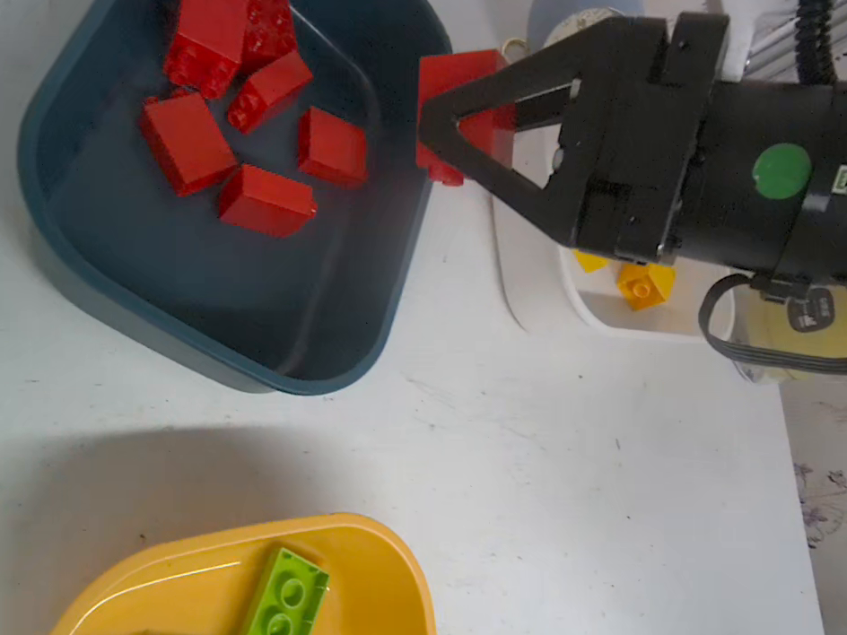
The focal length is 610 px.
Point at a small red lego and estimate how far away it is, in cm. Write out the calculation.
Position in the image: (205, 52)
Endpoints: (175, 27), (243, 43)
Span in the image = sqrt((243 - 175)^2 + (43 - 27)^2) = 70 px
Real span: about 3.2 cm
Distance from the camera = focal length * real span / span in the image = 610 * 3.2 / 70 = 27.9 cm
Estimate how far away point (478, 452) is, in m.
0.404
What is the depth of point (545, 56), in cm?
20.1
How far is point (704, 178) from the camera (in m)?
0.188
